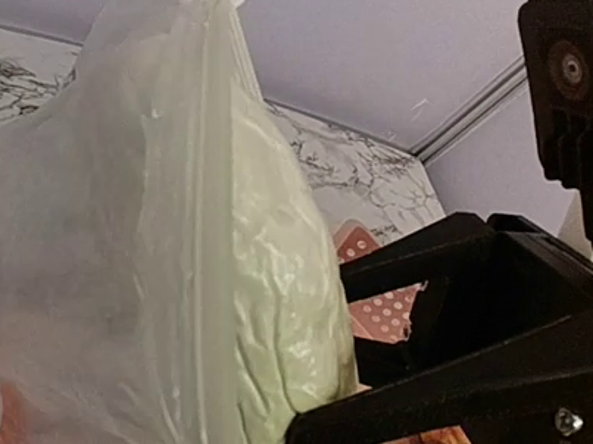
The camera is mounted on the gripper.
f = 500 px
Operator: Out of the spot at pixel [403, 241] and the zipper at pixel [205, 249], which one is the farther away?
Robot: spot at pixel [403, 241]
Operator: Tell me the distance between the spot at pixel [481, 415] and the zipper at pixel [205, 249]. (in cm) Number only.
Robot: 6.7
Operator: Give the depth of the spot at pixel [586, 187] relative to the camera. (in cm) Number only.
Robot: 11.1
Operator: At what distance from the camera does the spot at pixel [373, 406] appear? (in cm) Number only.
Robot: 9.6
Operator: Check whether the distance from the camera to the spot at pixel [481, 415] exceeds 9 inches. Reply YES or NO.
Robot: NO
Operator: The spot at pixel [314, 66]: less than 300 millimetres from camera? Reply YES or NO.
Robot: NO
